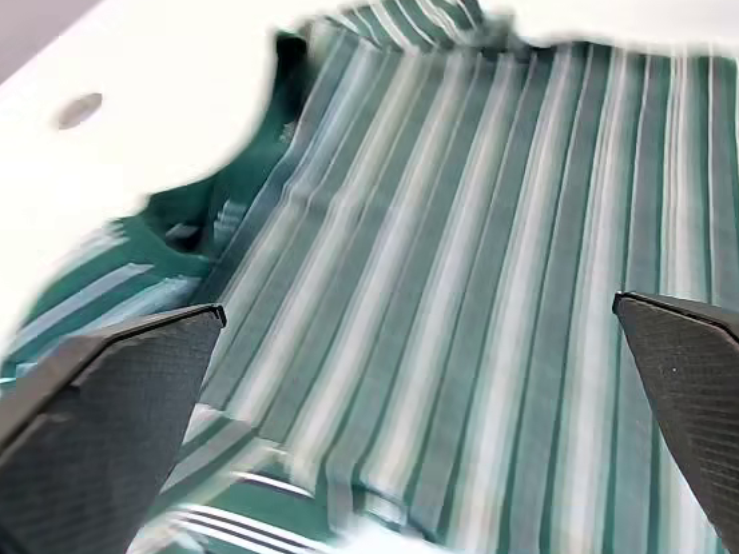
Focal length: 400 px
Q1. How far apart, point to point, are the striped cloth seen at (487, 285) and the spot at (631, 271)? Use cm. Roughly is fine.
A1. roughly 7 centimeters

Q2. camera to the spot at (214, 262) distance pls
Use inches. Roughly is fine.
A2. roughly 10 inches

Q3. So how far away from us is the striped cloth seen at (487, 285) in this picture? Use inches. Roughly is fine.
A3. roughly 8 inches

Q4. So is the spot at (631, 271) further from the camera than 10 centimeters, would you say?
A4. yes

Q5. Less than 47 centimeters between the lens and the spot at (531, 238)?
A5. yes

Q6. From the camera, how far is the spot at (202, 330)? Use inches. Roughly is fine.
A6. roughly 4 inches

